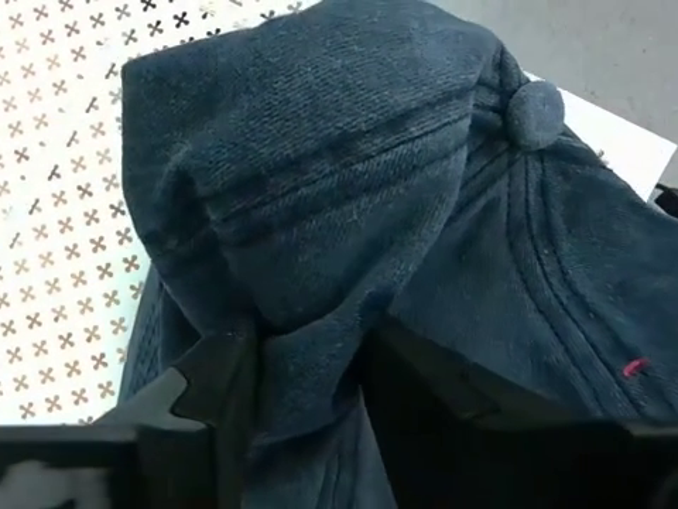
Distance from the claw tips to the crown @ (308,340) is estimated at 1.6 cm.
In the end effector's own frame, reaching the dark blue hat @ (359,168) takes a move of 0.7 cm right, 3.9 cm up and 0.2 cm back.
